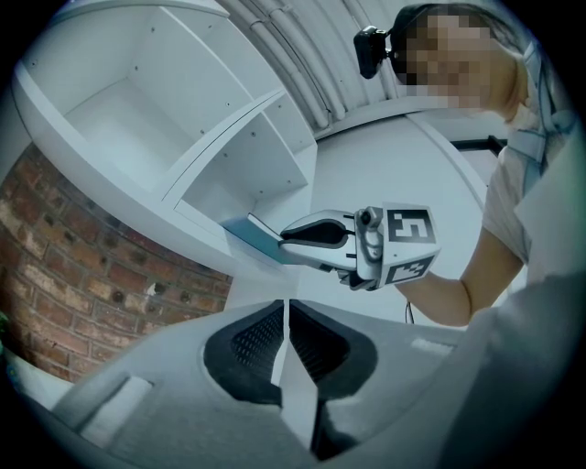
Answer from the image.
farther from lens, the point at (219, 125) or the point at (387, 130): The point at (387, 130)
depth reading for the point at (315, 132): 1076 millimeters
nearest to cam (the point at (314, 358)|the point at (211, 284)): The point at (314, 358)
the point at (168, 216) z-depth: 118 millimeters
